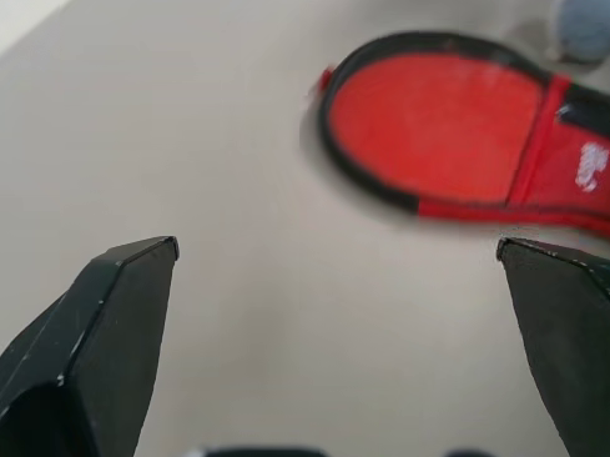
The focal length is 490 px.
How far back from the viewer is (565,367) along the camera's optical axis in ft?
0.27

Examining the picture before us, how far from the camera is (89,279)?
0.07 meters

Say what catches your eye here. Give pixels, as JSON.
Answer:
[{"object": "case", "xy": [462, 129]}]

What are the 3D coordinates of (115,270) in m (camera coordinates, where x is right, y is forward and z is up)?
(-0.029, 0.074, -0.006)

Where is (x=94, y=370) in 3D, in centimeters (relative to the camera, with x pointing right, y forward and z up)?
(-2.7, 6.4, -1.8)

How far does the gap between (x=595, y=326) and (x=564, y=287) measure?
0.01 metres

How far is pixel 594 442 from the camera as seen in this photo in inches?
2.89

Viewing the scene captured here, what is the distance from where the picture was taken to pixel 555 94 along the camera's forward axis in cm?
33.8

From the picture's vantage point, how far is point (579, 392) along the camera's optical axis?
0.08 m

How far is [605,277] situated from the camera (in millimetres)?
75

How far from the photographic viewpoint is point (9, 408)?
0.188 feet

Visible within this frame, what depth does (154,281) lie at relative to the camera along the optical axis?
0.293 ft
